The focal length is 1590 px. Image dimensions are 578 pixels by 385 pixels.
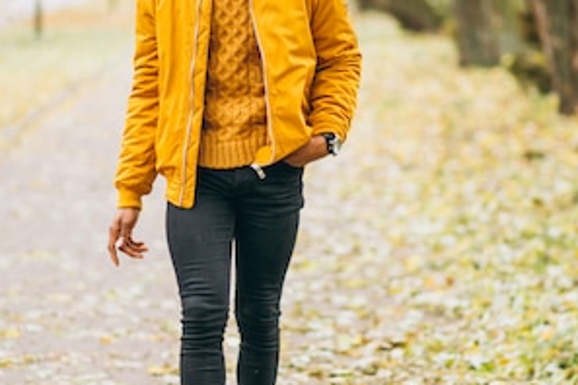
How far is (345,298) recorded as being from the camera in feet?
33.0

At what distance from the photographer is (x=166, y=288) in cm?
1039

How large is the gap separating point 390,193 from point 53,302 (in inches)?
210

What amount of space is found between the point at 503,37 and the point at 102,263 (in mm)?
14575

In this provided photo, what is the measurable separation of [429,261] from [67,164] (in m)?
6.50

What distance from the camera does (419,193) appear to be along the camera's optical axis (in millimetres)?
14349

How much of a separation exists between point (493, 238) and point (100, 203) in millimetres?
4100

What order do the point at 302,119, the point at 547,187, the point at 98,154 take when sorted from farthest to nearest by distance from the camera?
the point at 98,154, the point at 547,187, the point at 302,119

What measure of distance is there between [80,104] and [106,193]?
861 cm

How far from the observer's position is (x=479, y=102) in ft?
69.1

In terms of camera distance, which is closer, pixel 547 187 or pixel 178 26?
pixel 178 26

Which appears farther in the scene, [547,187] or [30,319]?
[547,187]

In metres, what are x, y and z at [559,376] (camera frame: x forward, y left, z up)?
(7.50, -1.27, -0.86)

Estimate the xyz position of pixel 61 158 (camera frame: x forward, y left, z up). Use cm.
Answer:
(1707, 245, 37)

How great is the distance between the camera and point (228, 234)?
17.4ft

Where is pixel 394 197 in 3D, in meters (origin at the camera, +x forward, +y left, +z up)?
(14.32, -0.94, -0.04)

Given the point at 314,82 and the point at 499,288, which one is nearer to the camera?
the point at 314,82

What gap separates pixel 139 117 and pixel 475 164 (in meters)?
10.5

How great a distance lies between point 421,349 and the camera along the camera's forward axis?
8.53 m

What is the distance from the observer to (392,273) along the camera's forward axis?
10.9 m

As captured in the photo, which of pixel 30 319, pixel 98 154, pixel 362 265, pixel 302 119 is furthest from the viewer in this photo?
pixel 98 154

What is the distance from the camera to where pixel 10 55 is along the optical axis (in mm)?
31231

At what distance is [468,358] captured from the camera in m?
8.14
